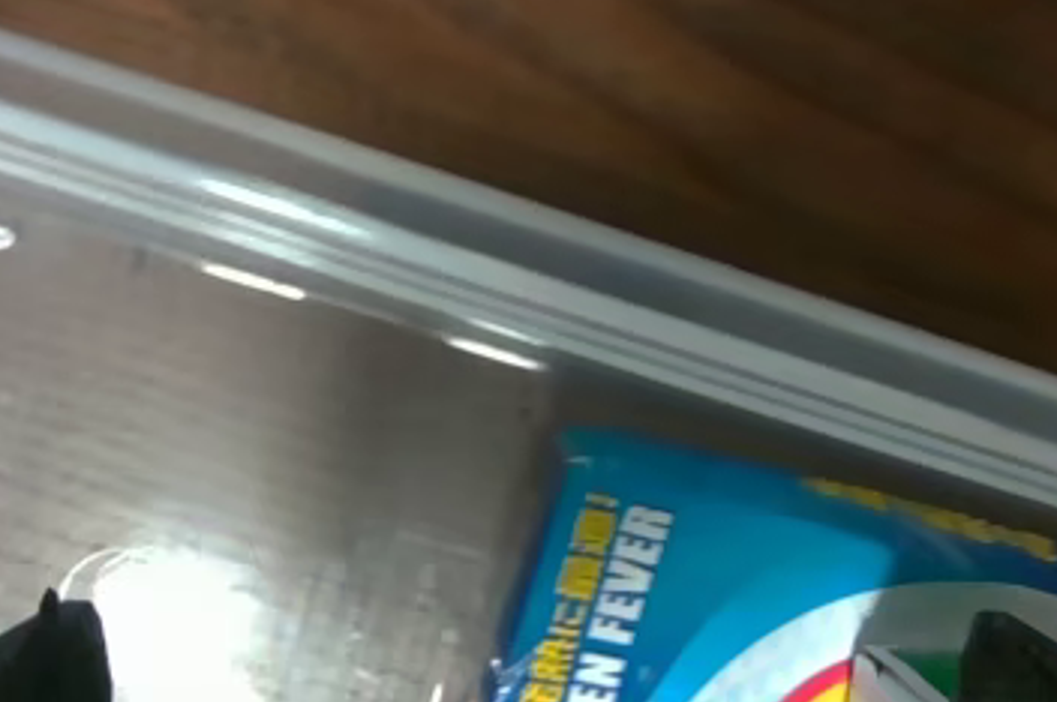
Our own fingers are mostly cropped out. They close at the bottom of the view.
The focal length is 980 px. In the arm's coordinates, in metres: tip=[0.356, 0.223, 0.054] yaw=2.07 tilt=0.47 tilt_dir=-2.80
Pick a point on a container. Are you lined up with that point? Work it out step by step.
Container: pixel (40, 331)
Going straight down, the gripper lands at: (507, 606)
Offset right in the image ≈ -0.073 m
Offset up in the image ≈ 0.036 m
Image right, in the arm's axes = (cos(yaw), sin(yaw)) = (cos(2.07), sin(2.07)) = (-0.479, 0.878)
Image up, in the arm's axes = (-sin(yaw), cos(yaw)) = (-0.878, -0.479)
Move = offset right * image right + offset up * image up = -0.073 * (-0.479, 0.878) + 0.036 * (-0.878, -0.479) = (0.003, -0.081) m
Target = tip + move = (0.356, 0.223) + (0.003, -0.081) = (0.359, 0.142) m
Distance to move = sqrt(0.003^2 + (-0.081)^2) = 0.081 m
Lined up (within 0.02 m)? 0.081 >= 0.02, so no
